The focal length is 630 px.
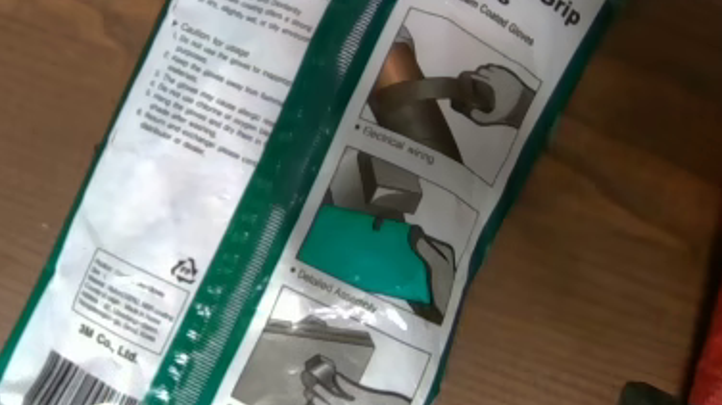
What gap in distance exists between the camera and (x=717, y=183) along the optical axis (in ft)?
0.705

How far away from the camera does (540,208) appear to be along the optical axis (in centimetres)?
21.2

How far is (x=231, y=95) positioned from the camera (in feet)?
0.658

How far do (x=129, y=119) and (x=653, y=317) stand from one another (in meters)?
0.181

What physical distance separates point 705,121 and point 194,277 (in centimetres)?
17.2

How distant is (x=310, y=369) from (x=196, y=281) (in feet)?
0.146

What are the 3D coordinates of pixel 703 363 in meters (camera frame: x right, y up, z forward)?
(0.100, -0.048, 0.194)

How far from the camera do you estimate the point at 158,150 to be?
0.646 feet

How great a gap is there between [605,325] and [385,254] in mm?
77

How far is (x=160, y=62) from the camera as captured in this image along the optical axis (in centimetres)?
20.0

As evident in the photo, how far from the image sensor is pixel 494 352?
8.13 inches

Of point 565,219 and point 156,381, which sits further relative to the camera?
point 565,219

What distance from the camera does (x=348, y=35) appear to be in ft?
0.645

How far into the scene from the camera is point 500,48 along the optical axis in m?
0.202

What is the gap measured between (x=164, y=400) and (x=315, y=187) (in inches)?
3.19

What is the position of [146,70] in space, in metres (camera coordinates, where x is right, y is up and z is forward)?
(-0.071, 0.044, 0.200)

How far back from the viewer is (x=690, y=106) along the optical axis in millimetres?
217

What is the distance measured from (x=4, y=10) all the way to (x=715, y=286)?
0.259 metres

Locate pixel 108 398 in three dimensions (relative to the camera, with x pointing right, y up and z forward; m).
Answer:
(-0.080, -0.062, 0.186)

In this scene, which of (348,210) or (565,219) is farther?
(565,219)

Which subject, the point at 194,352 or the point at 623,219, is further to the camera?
the point at 623,219
